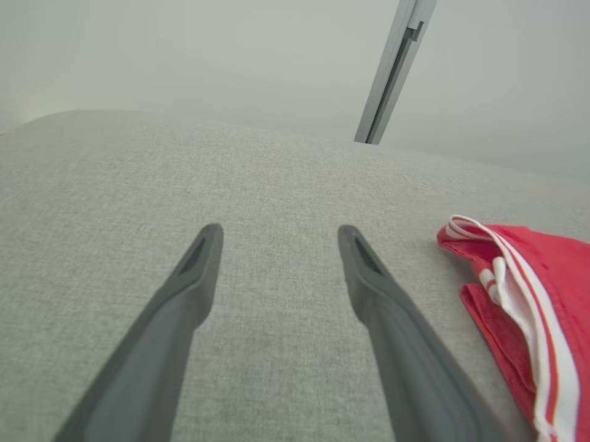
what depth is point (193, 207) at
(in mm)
237 mm, roughly.
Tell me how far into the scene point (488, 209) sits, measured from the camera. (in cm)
The depth is 30.4 cm.
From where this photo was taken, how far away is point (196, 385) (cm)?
Roughly 14.4 cm.
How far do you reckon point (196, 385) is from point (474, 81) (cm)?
The distance is about 74.9 cm.
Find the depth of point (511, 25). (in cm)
Looks like 56.0 cm.
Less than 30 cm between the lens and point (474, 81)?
nope
